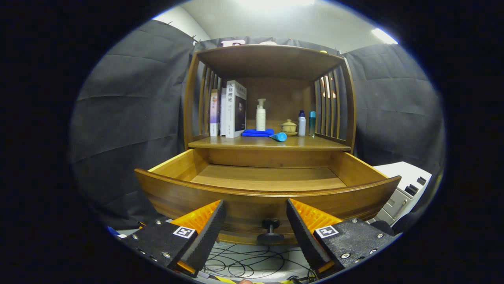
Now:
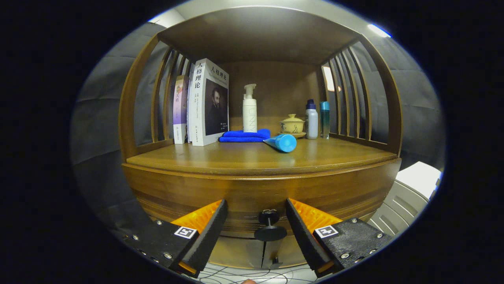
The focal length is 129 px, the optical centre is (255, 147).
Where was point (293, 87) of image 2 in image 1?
[292, 99]
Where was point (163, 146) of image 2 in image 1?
[204, 137]
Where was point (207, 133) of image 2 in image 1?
[235, 130]
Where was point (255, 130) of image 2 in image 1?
[264, 129]
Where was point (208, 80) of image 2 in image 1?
[236, 96]
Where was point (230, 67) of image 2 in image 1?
[247, 82]
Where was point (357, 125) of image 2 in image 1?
[331, 128]
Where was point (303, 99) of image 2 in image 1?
[299, 108]
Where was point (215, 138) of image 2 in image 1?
[239, 133]
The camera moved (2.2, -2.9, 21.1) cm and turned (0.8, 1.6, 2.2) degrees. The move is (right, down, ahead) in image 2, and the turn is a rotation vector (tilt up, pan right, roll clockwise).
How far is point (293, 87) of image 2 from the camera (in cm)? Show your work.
Match in image 1: (292, 99)
Lens distortion: too large to triangulate
Depth ~ 44.5 cm
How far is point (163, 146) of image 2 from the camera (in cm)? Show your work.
Match in image 1: (204, 137)
Lens distortion: too large to triangulate
Depth ~ 28.0 cm
